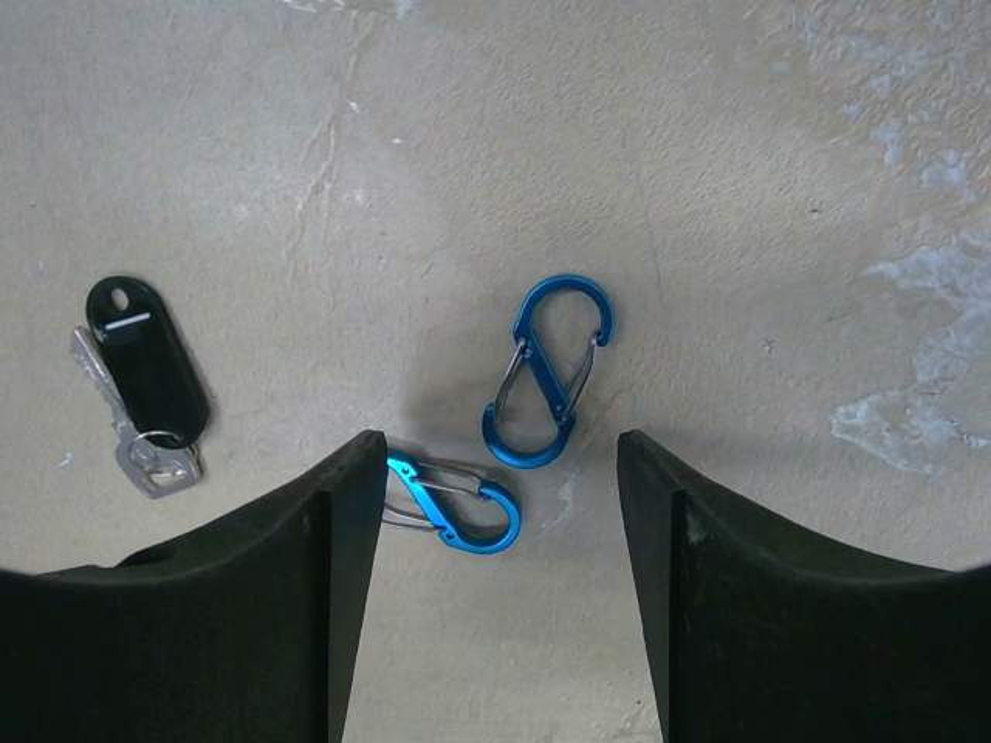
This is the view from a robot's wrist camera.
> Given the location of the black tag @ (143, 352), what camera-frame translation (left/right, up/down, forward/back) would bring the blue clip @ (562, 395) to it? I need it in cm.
left by 11.1 centimeters, up by 1.1 centimeters, forward by 1.0 centimeters
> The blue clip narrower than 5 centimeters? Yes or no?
yes
